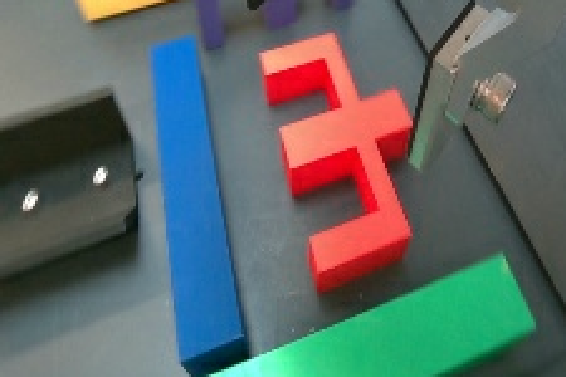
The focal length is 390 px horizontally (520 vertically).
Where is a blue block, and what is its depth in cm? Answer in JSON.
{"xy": [212, 335], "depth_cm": 22.9}
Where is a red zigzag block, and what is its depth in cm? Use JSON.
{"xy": [355, 136], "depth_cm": 30.4}
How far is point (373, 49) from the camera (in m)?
0.389
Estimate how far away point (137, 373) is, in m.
0.253
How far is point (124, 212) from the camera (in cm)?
27.7
